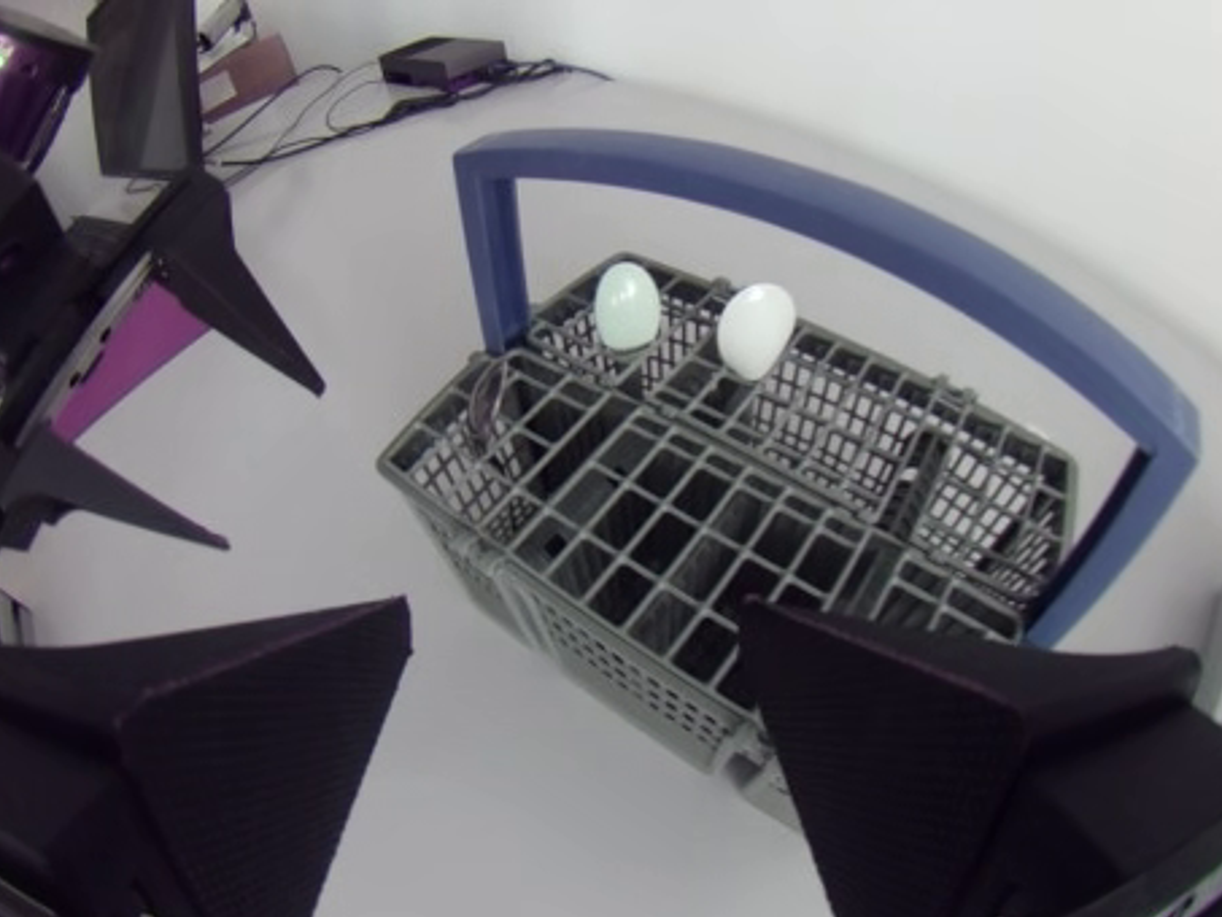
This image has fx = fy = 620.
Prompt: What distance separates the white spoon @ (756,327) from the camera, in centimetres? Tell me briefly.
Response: The white spoon @ (756,327) sits 18.2 cm from the camera.

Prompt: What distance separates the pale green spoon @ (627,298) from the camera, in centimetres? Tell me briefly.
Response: The pale green spoon @ (627,298) sits 21.1 cm from the camera.

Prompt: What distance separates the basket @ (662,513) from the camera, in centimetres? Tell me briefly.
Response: The basket @ (662,513) sits 17.9 cm from the camera.

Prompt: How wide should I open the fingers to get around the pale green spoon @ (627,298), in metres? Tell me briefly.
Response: Width-wise, the pale green spoon @ (627,298) comes in at 0.026 m.

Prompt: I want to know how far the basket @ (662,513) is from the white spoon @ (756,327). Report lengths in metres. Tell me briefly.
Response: From the basket @ (662,513) to the white spoon @ (756,327) it is 0.065 m.

